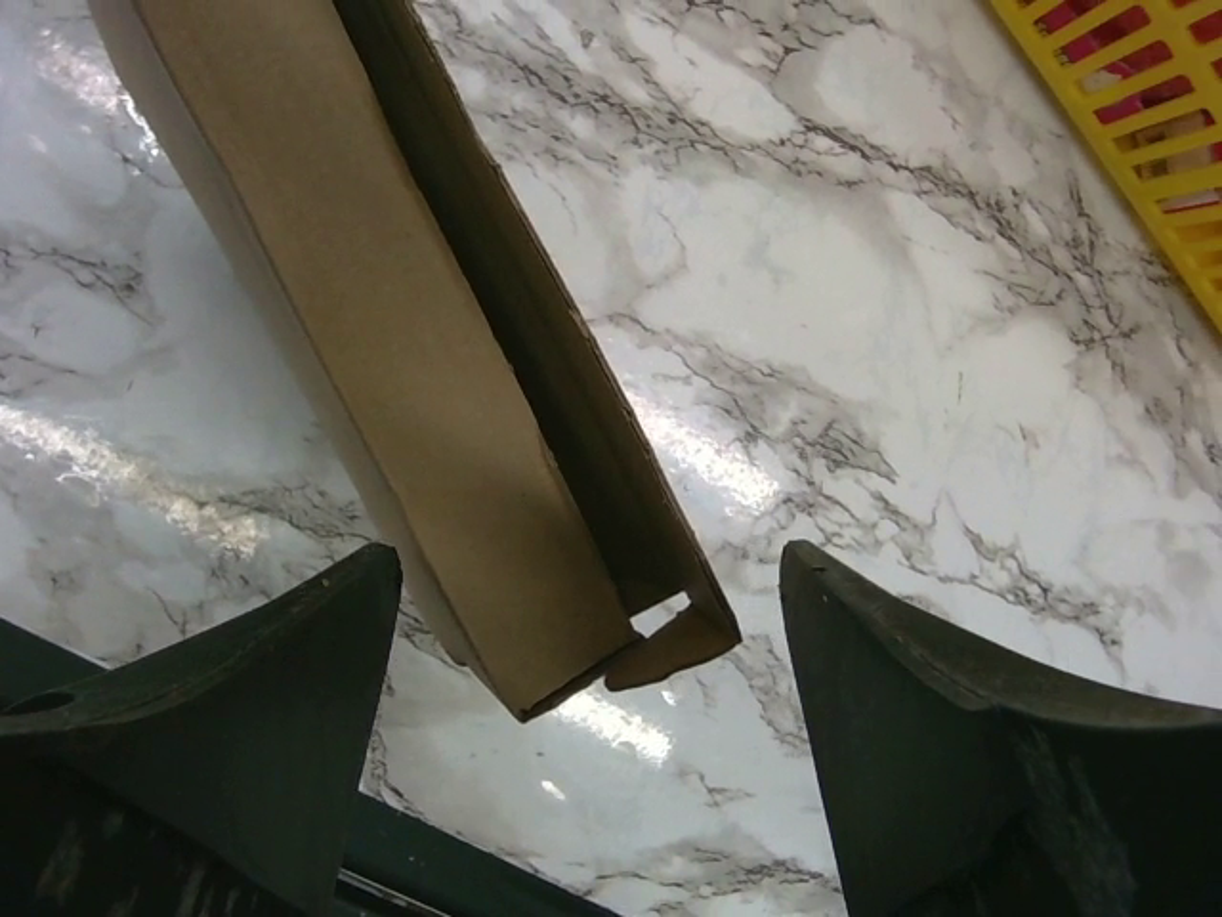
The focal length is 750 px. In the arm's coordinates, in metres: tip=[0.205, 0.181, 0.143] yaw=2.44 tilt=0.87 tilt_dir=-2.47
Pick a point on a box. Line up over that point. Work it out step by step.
Box: pixel (340, 176)
Going straight down, the gripper lands at: (585, 561)
Gap right in the picture ≈ -0.045 m
Gap up in the picture ≈ 0.072 m
Picture right, in the arm's axes = (cos(yaw), sin(yaw)) = (cos(2.44), sin(2.44)) = (-0.764, 0.645)
Picture up, in the arm's axes = (-sin(yaw), cos(yaw)) = (-0.645, -0.764)
Move = gap right × picture right + gap up × picture up = -0.045 × (-0.764, 0.645) + 0.072 × (-0.645, -0.764) = (-0.012, -0.084) m
New position = tip + move = (0.205, 0.181) + (-0.012, -0.084) = (0.193, 0.097) m
Length of the move = √((-0.012)² + (-0.084)²) = 0.085 m
Lined up to begin with (within 0.02 m)? 0.085 ≥ 0.02, so no
